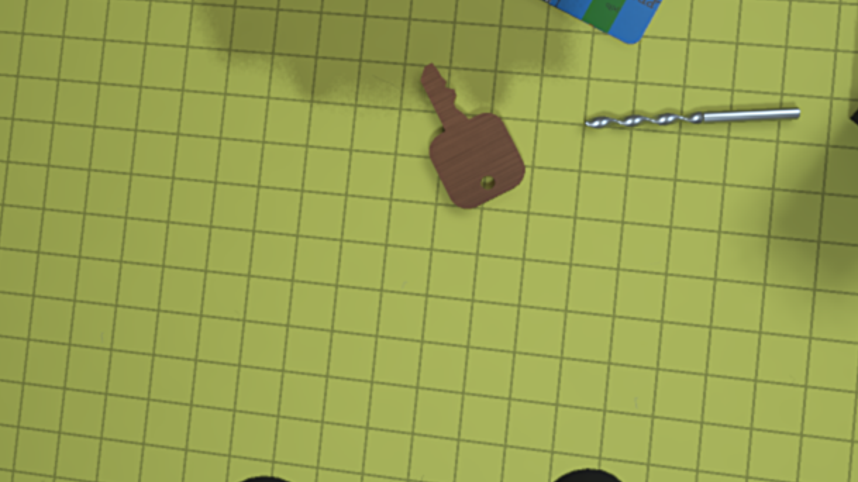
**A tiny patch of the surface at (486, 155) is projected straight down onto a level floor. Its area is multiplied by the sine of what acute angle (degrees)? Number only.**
90

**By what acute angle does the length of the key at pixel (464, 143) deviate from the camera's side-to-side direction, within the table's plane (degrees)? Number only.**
64

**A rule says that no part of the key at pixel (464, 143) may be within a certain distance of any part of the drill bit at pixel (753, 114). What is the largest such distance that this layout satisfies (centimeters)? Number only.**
2

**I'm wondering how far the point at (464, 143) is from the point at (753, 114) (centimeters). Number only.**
8

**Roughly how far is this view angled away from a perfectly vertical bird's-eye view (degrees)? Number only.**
5

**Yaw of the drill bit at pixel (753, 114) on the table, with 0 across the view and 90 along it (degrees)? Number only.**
2

